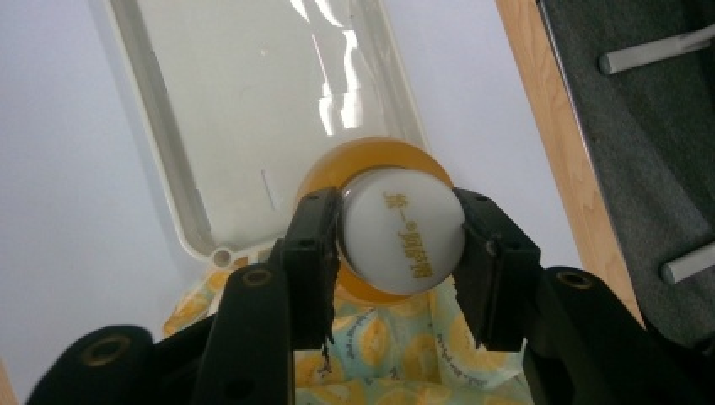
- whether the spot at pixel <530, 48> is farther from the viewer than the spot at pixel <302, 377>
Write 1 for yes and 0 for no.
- 1
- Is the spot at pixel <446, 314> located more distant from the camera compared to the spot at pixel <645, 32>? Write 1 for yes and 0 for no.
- 0
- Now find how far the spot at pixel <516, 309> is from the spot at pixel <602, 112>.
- ~137.1 cm
